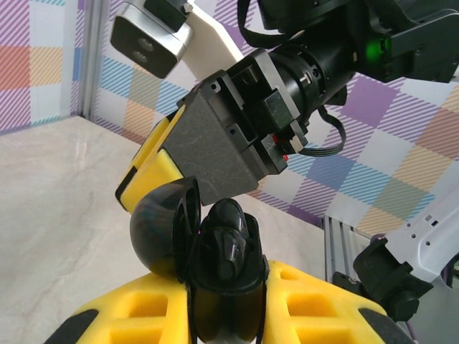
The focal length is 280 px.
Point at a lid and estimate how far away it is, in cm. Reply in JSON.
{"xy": [161, 233], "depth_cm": 6.8}
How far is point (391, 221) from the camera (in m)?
0.699
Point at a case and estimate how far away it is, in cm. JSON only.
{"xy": [224, 276], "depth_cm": 6.8}
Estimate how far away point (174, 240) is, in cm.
6.8
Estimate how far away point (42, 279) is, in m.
0.351
